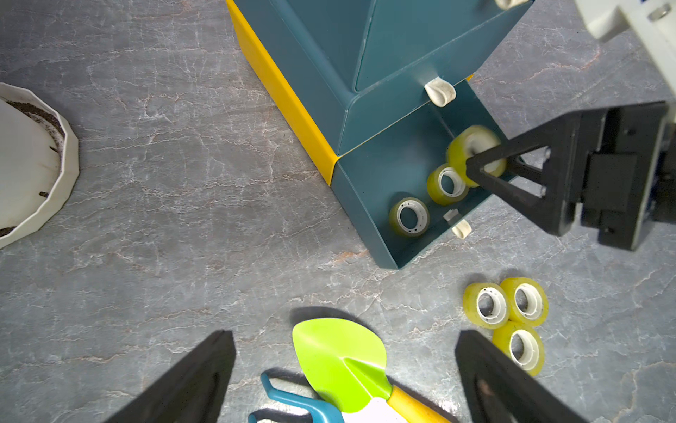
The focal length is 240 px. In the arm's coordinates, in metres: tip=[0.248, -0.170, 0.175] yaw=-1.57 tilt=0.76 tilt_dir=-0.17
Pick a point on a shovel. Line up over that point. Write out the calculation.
Shovel: at (340, 358)
Going straight down, the gripper lands at: (315, 304)
Offset right in the image ≈ 0.025 m
Offset up in the image ≈ -0.048 m
Image right, in the arm's axes = (cos(yaw), sin(yaw)) = (cos(-1.57), sin(-1.57)) = (0.001, -1.000)
Image up, in the arm's axes = (-sin(yaw), cos(yaw)) = (1.000, 0.001)
Move = offset right × image right + offset up × image up = 0.025 × (0.001, -1.000) + (-0.048) × (1.000, 0.001) = (-0.048, -0.025) m
Goal = tip + move = (0.248, -0.170) + (-0.048, -0.025) = (0.200, -0.195) m
Length of the move = √((-0.048)² + (-0.025)²) = 0.054 m
Lined up to begin with (within 0.02 m)? 0.054 ≥ 0.02, so no
